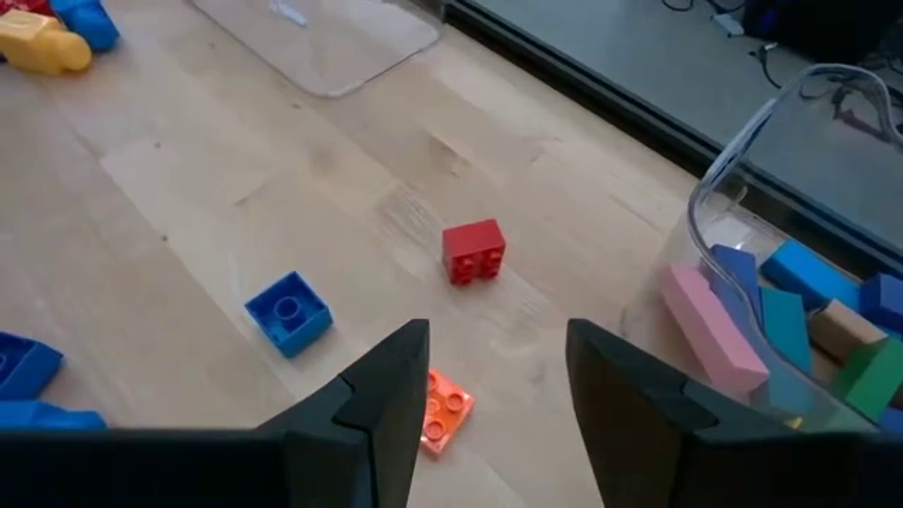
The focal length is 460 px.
(1) Which direction, right or left in the image, do you nudge the orange block at <442, 411> to move it farther from the blue block at <289, 311>?
Solution: Right.
(2) Nudging the blue block at <289, 311> so it sits nearer the image's vertical centre line means moving it which way, right or left?
Solution: Right.
